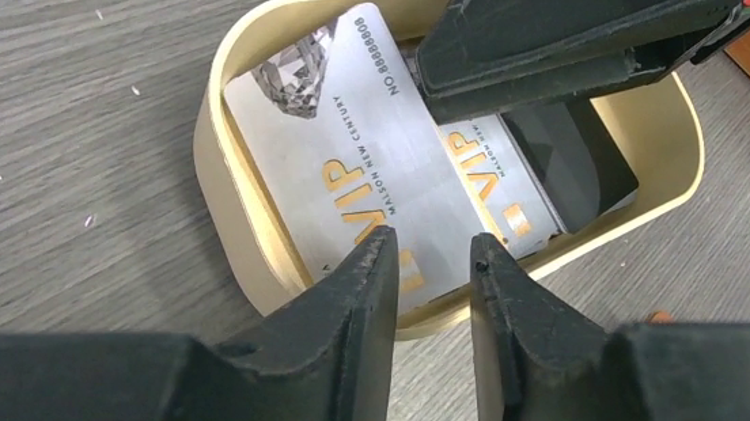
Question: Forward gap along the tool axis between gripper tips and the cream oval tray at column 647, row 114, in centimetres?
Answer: 9.1

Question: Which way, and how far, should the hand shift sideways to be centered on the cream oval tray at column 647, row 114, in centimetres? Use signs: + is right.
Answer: 8.7

